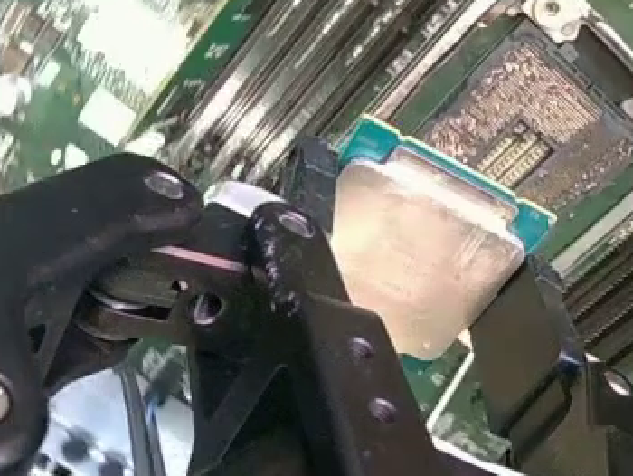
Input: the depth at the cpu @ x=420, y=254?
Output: 14.5 centimeters
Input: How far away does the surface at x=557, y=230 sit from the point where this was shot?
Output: 21.0 centimeters
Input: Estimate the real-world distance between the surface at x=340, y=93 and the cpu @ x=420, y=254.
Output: 7.0 centimeters
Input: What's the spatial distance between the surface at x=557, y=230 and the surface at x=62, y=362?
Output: 15.6 centimeters
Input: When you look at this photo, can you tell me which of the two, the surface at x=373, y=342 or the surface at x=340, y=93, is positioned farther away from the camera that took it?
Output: the surface at x=340, y=93
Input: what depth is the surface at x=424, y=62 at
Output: 19.3 centimeters
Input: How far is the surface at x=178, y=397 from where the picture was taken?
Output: 25.6 centimeters
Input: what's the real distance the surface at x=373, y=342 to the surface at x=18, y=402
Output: 4.0 centimeters
